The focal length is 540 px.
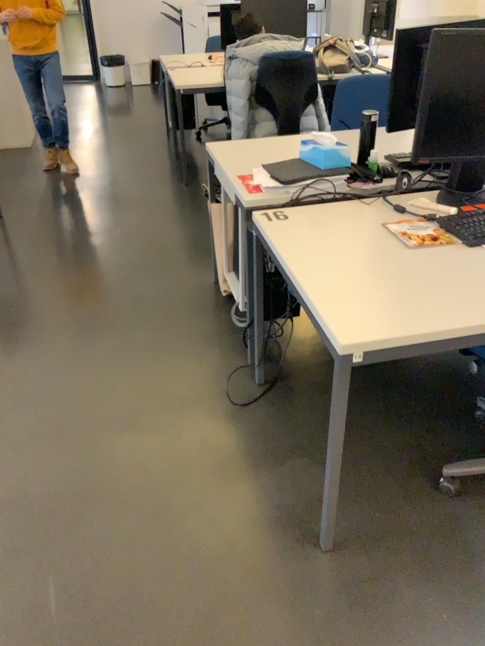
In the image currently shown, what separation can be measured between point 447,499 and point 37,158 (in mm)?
4602

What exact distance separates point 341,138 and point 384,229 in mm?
753

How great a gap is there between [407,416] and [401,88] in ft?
4.14

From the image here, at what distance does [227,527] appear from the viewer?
1627 mm

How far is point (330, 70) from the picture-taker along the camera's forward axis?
13.4 ft

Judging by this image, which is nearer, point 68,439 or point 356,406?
point 68,439

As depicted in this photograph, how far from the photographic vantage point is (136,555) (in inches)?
61.1

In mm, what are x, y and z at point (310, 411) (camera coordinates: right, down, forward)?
(263, 362, 2057)

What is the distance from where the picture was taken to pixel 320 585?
146cm

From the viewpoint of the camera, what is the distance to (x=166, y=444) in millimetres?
1928

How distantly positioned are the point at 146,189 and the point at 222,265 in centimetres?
191

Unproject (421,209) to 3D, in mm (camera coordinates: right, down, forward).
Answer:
(595, -352, 1788)

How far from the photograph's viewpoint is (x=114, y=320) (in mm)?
2641

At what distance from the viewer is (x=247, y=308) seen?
213 cm

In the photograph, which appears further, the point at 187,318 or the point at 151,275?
the point at 151,275

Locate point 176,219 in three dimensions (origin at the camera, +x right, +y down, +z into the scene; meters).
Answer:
(-0.44, -0.66, 3.68)

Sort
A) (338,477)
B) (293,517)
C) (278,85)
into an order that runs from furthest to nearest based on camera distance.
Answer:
(278,85)
(338,477)
(293,517)

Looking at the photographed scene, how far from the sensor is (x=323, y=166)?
196 centimetres

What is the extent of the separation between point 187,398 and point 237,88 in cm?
249

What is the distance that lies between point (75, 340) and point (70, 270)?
74cm

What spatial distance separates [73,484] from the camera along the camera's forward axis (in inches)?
69.7

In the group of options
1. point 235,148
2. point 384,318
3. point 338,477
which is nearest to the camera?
point 384,318

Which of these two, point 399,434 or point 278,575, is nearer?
point 278,575
